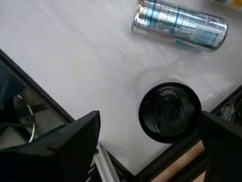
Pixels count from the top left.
So is the silver can at column 179, row 25 left of the fingers, or right of them? -> Right.
How far does the hand have to reach forward to get level with the silver can at column 179, row 25? -> Around 14.9 centimeters.
